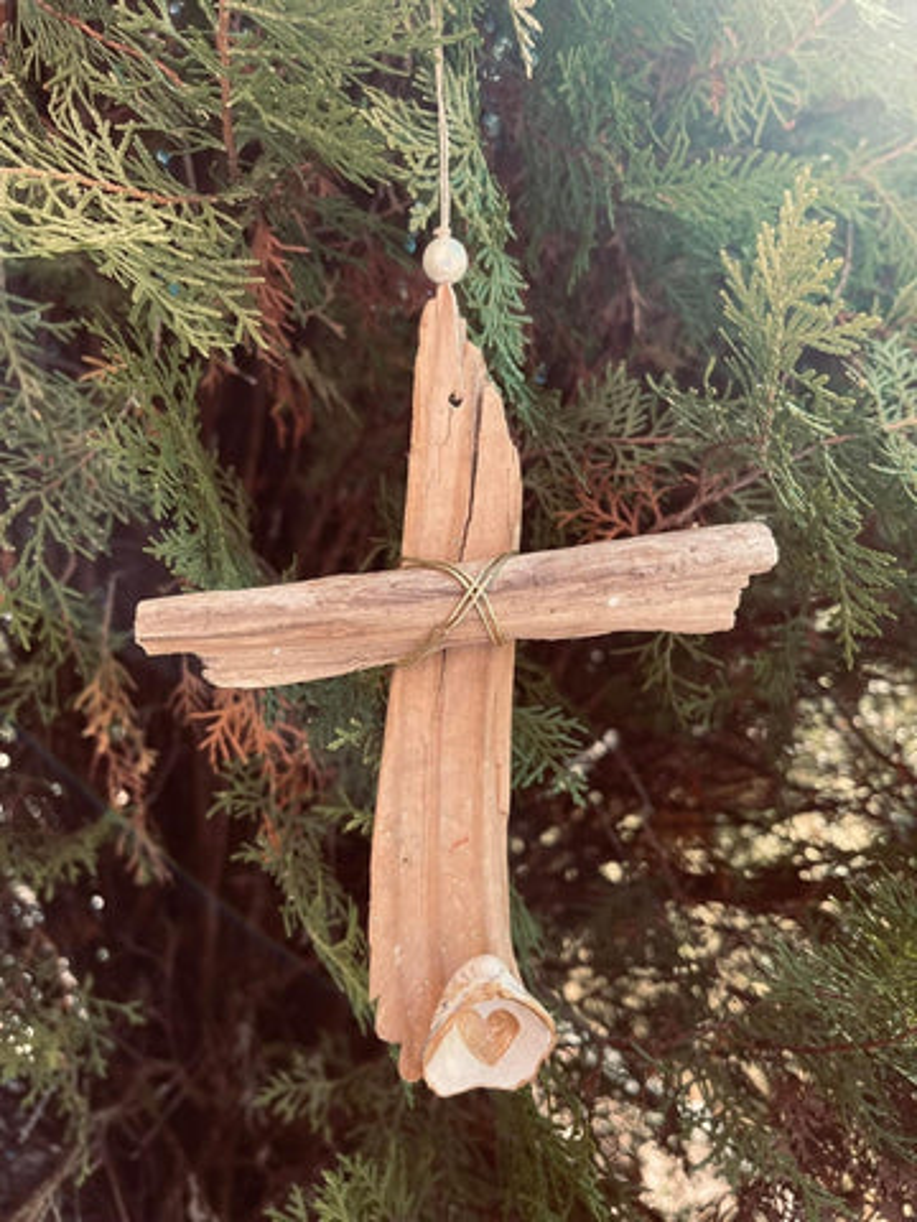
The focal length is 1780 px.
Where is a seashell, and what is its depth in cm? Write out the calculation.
Pixel: (485, 1032)
Opposite edges: (454, 1093), (513, 976)
Size in pixels = √((513 − 454)² + (1093 − 976)²) = 131 px
Real size ≈ 3.0 cm
Depth = focal length × real size ÷ size in pixels = 1780 × 3.0 ÷ 131 = 40.8 cm
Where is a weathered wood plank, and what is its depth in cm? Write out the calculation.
Pixel: (447, 714)
Opposite edges: (416, 1073), (454, 301)
Size in pixels = √((454 − 416)² + (1073 − 301)²) = 773 px
Real size ≈ 18.2 cm
Depth = focal length × real size ÷ size in pixels = 1780 × 18.2 ÷ 773 = 41.9 cm
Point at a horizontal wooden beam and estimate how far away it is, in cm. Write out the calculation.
Pixel: (426, 604)
Opposite edges: (141, 645), (773, 563)
Size in pixels = √((773 − 141)² + (645 − 563)²) = 637 px
Real size ≈ 14.7 cm
Depth = focal length × real size ÷ size in pixels = 1780 × 14.7 ÷ 637 = 41.1 cm
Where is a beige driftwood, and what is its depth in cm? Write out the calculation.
Pixel: (457, 698)
Opposite edges: (434, 1088), (449, 294)
Size in pixels = √((449 − 434)² + (1088 − 294)²) = 794 px
Real size ≈ 18.5 cm
Depth = focal length × real size ÷ size in pixels = 1780 × 18.5 ÷ 794 = 41.5 cm
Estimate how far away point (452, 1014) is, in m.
0.398
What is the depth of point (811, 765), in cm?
54.8
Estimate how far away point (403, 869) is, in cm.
41.9
